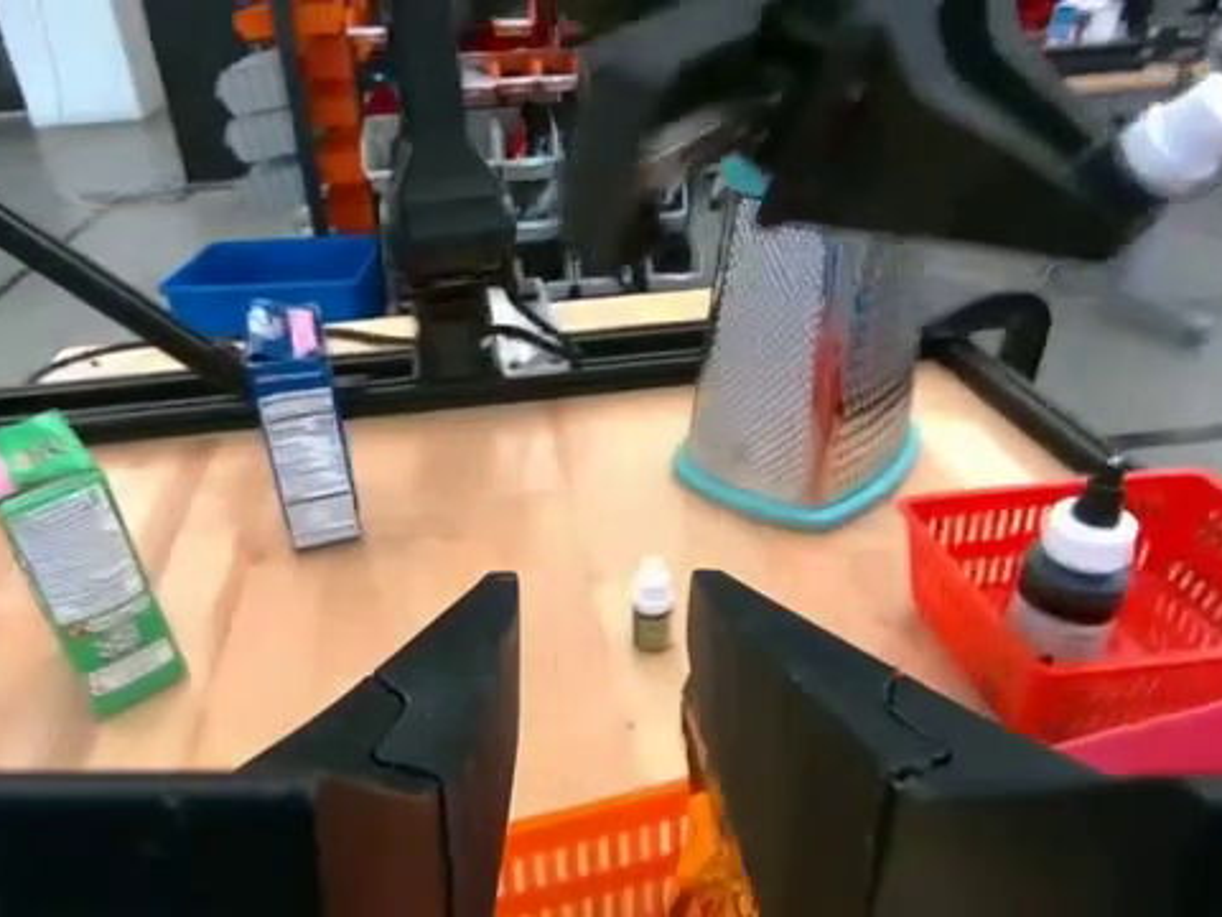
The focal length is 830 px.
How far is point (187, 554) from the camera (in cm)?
47.5
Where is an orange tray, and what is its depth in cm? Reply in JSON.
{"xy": [594, 854], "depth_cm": 25.9}
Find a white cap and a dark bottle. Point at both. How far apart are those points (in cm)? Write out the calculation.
White cap: at (1192, 128), depth ≈ 16.5 cm
Dark bottle: at (1073, 584), depth ≈ 29.9 cm
Difference across the image ≈ 13.0 cm
Depth difference = 29.9 - 16.5 = 13.4 cm
Distance = √(difference across the image² + depth difference²) = √(13.0² + 13.4²) = 18.7 cm
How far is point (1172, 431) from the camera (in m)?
1.979
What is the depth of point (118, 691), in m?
0.368
